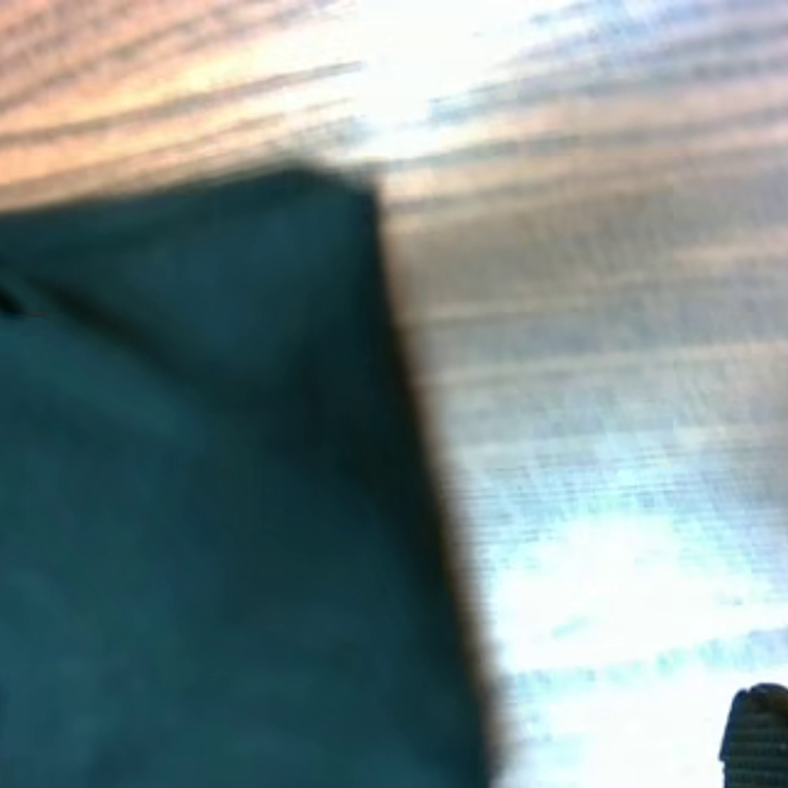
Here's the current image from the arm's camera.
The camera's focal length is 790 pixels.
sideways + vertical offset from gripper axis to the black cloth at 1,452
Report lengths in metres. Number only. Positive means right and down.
[-0.107, 0.032]
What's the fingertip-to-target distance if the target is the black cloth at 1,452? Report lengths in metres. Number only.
0.181
